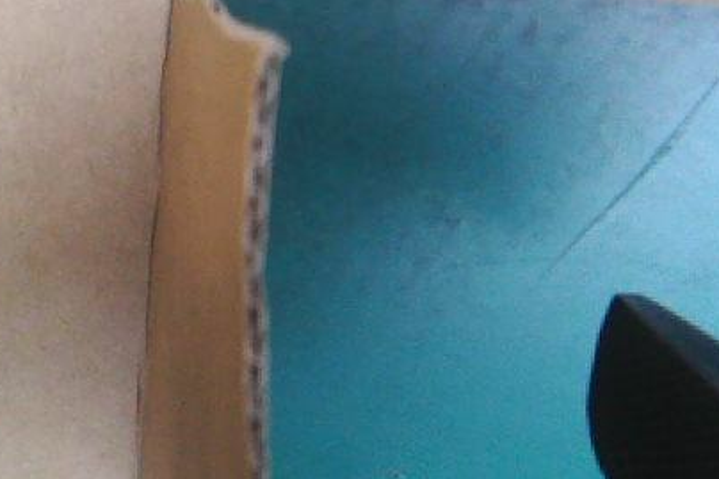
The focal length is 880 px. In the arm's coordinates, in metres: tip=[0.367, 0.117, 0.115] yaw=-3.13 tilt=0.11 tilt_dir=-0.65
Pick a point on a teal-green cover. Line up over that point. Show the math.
Teal-green cover: pixel (500, 159)
Going straight down, the gripper lands at: (281, 247)
Gap right in the image: about 0.036 m
Gap up in the image: about 0.020 m
Image right, in the arm's axes = (cos(yaw), sin(yaw)) = (cos(-3.13), sin(-3.13)) = (-1.000, -0.012)
Image up, in the arm's axes = (-sin(yaw), cos(yaw)) = (0.012, -1.000)
Move = gap right * image right + gap up * image up = 0.036 * (-1.000, -0.012) + 0.020 * (0.012, -1.000) = (-0.036, -0.020) m
Target = tip + move = (0.367, 0.117) + (-0.036, -0.020) = (0.331, 0.097) m
Distance to move = sqrt((-0.036)^2 + (-0.020)^2) = 0.041 m
Already lined up (within 0.02 m)? 0.041 >= 0.02, so no
